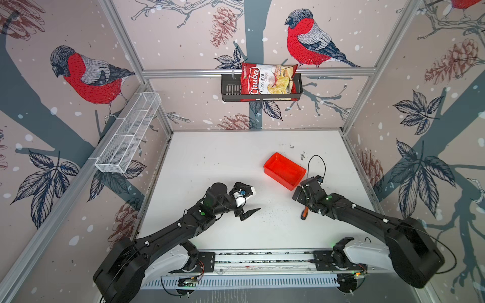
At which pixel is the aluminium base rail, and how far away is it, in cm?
(238, 263), 75.7 cm
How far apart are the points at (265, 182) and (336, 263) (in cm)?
45.8
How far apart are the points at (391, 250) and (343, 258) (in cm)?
26.8
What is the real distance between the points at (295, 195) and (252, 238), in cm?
26.8
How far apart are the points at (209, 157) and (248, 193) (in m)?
0.518
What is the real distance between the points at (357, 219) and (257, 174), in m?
0.554
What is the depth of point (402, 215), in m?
0.822
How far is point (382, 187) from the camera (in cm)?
94.0
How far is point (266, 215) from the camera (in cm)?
86.9
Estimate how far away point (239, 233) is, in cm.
82.6
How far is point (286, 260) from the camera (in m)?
0.762
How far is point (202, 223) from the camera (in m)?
0.585
